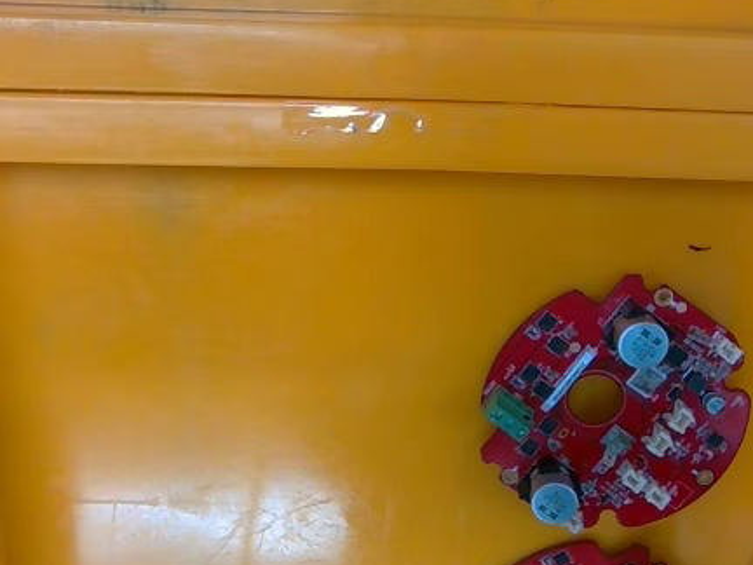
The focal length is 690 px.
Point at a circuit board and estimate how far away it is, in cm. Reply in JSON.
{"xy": [678, 422], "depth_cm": 23.8}
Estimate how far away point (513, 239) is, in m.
0.228
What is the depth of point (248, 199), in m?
0.221
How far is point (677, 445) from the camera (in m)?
0.241
